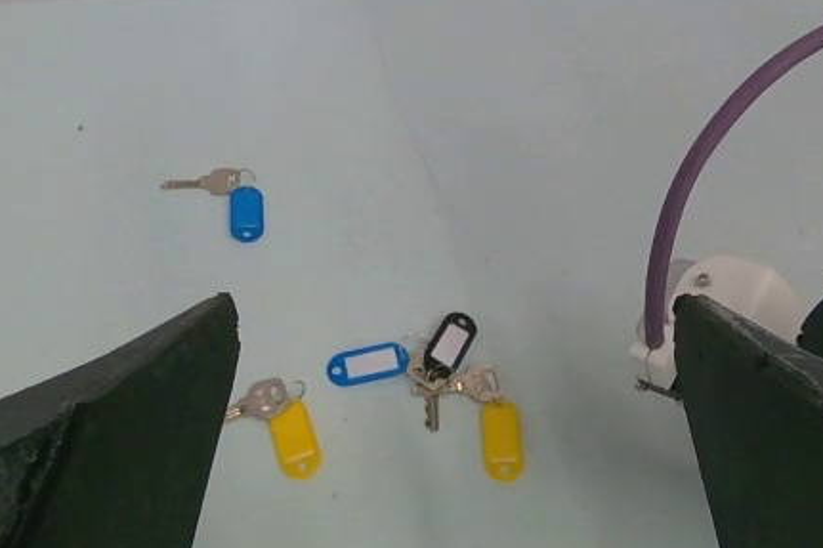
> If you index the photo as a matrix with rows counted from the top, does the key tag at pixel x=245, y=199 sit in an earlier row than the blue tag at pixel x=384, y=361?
yes
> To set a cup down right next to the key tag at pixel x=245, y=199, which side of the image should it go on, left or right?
left
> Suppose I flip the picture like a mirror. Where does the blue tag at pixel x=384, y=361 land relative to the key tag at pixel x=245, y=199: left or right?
left
